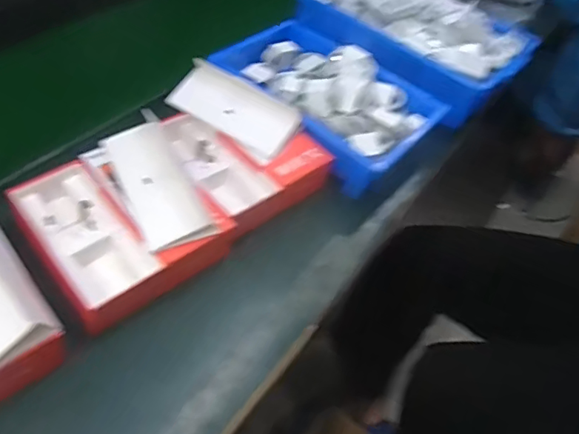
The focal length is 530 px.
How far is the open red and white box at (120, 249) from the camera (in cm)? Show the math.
Edge pixels: (54, 288), (207, 195)
Actual span ≈ 20.1 cm
Span in pixels = √((207 − 54)² + (288 − 195)²) = 179 px
Depth = focal length × actual span ÷ span in pixels = 530 × 20.1 ÷ 179 = 59.5 cm
